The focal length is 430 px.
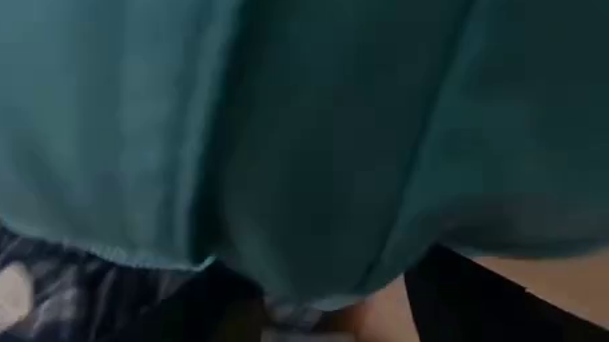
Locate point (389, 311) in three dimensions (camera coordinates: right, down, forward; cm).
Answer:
(4.9, 8.2, 25.1)

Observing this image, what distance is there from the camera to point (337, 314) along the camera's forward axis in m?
0.268

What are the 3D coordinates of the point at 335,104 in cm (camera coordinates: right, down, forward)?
(0.4, -0.9, 5.8)

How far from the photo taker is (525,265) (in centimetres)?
21.3

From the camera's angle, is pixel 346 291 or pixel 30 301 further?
pixel 30 301

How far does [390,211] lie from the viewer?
66 millimetres

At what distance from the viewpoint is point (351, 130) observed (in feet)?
0.197

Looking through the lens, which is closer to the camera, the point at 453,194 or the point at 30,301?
the point at 453,194

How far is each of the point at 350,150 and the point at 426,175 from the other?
12 millimetres

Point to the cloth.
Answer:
(262, 95)

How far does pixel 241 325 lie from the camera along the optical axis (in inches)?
3.02

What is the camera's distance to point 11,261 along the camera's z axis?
0.368 metres

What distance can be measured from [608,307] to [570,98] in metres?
0.174

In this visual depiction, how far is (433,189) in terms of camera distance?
0.213 ft

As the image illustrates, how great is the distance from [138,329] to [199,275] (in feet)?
0.070

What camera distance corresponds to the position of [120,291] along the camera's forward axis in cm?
30.2
